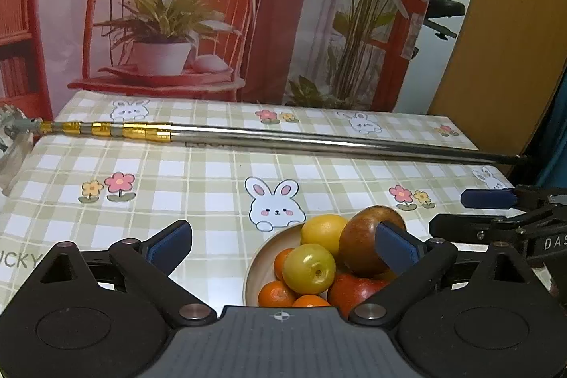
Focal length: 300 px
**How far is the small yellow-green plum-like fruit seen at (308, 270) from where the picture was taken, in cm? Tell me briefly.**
Roughly 23.7 cm.

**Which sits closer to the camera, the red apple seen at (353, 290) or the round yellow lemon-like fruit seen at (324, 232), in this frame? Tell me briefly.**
The red apple, it seems.

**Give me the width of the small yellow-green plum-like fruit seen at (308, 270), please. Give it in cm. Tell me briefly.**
Something like 4.8 cm.

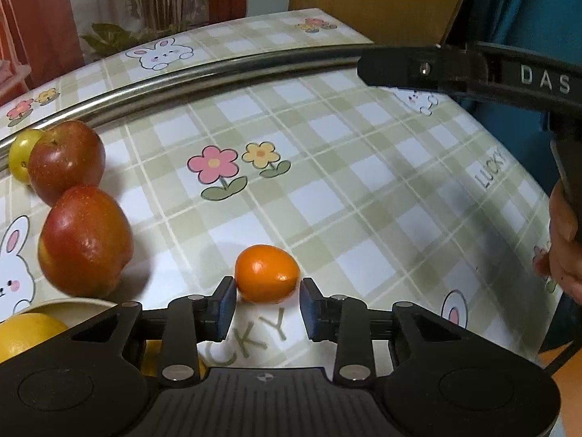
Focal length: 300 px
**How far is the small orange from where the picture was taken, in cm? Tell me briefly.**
Roughly 15.2 cm.

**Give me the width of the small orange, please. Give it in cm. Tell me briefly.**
Something like 3.5 cm.

